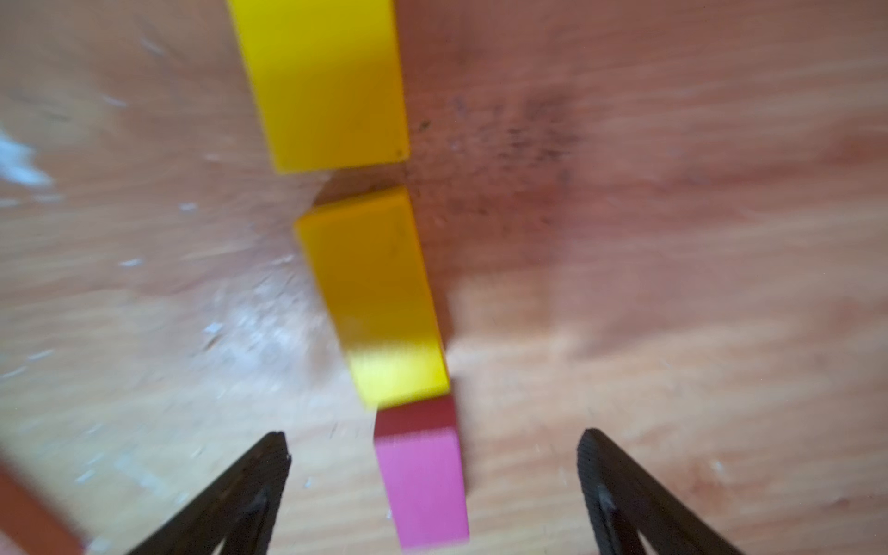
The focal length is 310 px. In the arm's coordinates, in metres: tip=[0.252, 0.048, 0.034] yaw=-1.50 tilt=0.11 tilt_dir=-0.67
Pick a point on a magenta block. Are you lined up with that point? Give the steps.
Magenta block: at (414, 434)
Going straight down, the gripper lands at: (436, 434)
Gap right in the image ~ -0.007 m
Gap up in the image ~ -0.001 m
Image right, in the arm's axes = (cos(yaw), sin(yaw)) = (cos(-1.50), sin(-1.50)) = (0.071, -0.997)
Image up, in the arm's axes = (-sin(yaw), cos(yaw)) = (0.997, 0.071)
Move = gap right * image right + gap up * image up = -0.007 * (0.071, -0.997) + (-0.001) * (0.997, 0.071) = (-0.001, 0.007) m
New position = tip + move = (0.252, 0.048) + (-0.001, 0.007) = (0.251, 0.055) m
Distance to move = sqrt((-0.001)**2 + 0.007**2) = 0.007 m
Lined up (within 0.02 m)? 0.007 < 0.02, so yes
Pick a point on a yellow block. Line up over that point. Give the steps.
Yellow block: at (319, 49)
Going straight down, the gripper lands at: (436, 434)
Gap right in the image ~ -0.024 m
Gap up in the image ~ 0.099 m
Image right, in the arm's axes = (cos(yaw), sin(yaw)) = (cos(-1.50), sin(-1.50)) = (0.071, -0.997)
Image up, in the arm's axes = (-sin(yaw), cos(yaw)) = (0.997, 0.071)
Move = gap right * image right + gap up * image up = -0.024 * (0.071, -0.997) + 0.099 * (0.997, 0.071) = (0.097, 0.031) m
New position = tip + move = (0.252, 0.048) + (0.097, 0.031) = (0.349, 0.079) m
Distance to move = sqrt(0.097**2 + 0.031**2) = 0.102 m
Lined up to begin with (within 0.02 m)? 0.102 >= 0.02, so no
